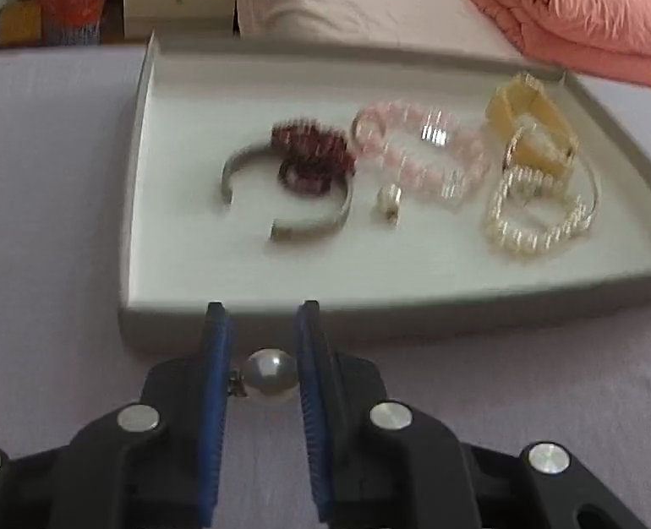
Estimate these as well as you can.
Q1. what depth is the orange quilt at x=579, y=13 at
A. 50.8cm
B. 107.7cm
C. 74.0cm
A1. B

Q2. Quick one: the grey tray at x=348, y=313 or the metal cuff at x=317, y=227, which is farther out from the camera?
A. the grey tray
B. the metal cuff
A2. B

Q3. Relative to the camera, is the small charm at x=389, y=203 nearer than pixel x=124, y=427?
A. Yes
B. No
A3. B

